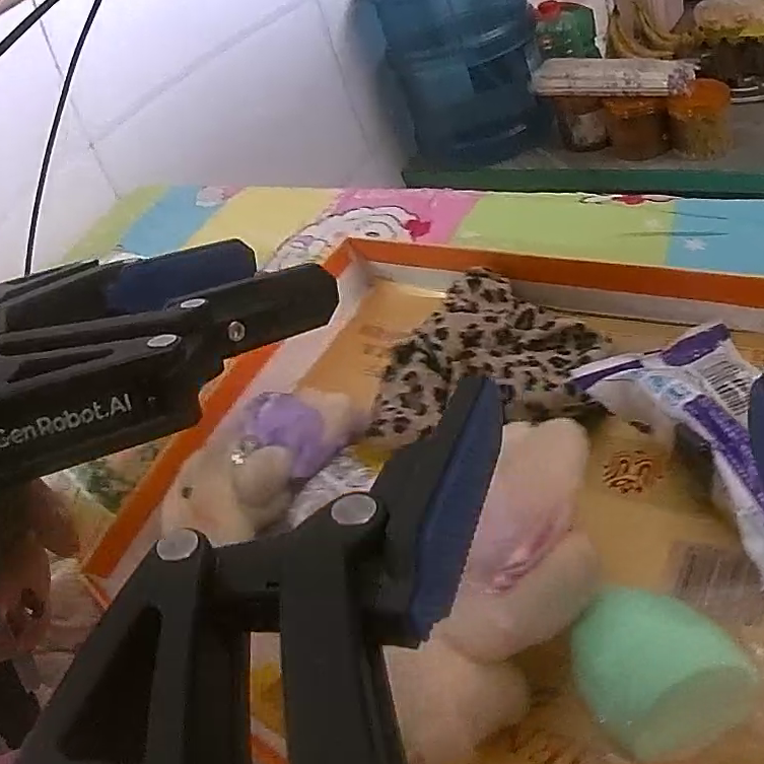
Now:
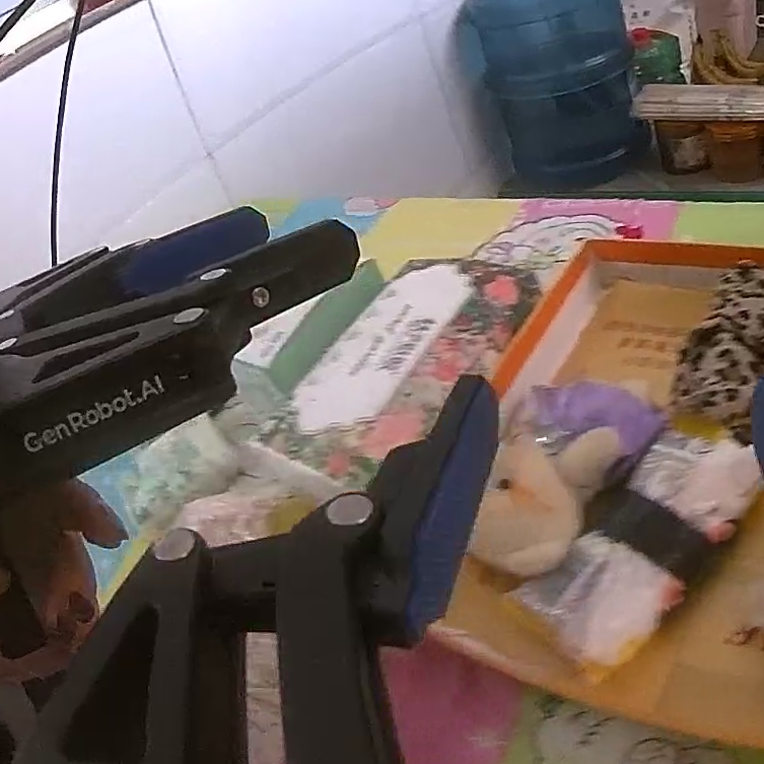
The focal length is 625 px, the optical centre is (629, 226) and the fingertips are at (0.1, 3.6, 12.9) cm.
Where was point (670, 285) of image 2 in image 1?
[426, 288]
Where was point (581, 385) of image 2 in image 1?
[284, 398]
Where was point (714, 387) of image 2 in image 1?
[387, 414]
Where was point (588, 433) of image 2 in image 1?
[260, 452]
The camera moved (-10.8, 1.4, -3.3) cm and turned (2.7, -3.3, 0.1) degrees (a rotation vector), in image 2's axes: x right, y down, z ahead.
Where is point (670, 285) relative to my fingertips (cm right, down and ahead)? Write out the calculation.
Match in image 1: (426, 288)
Lens distortion: small
With the camera's turn undone = (426, 288) rotated by (-2.7, 3.3, -0.1) degrees = (464, 317)
Parallax in x = 464 - 670 = -206 px
Pixels from centre = 464 - 629 = -165 px
Depth = (focal length * move right - pixels from centre * move ahead) / parallax = (625 * (-10.8) - (-165) * (-3.3)) / (-206) = (-6750 - 544.5) / (-206) = -7294.5 / (-206) = 35.4 cm
Right of the camera = (x - centre x) * depth / focal length = (670 - 629) * 35.4 / 625 = 2.3 cm
Down from the camera = (y - centre y) * depth / focal length = (285 - 226) * 35.4 / 625 = 3.3 cm
From the fingertips = (right, down, depth) - fingertips = (2.3, 3.3, 35.4) - (0.1, 3.6, 12.9) = (2.2, -0.3, 22.5) cm
Would closing now pinch that exact spot? no
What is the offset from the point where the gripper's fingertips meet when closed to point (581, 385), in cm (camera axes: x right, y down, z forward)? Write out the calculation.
Match in image 1: (284, 398)
Lens distortion: too large to triangulate
Depth ≈ 26.0 cm
Right of the camera = (x - centre x) * depth / focal length = (581 - 629) * 26.0 / 625 = -2.0 cm
Down from the camera = (y - centre y) * depth / focal length = (385 - 226) * 26.0 / 625 = 6.6 cm
From the fingertips = (right, down, depth) - fingertips = (-2.0, 6.6, 26.0) - (0.1, 3.6, 12.9) = (-2.1, 3.0, 13.1) cm
Would closing now pinch that exact spot? no
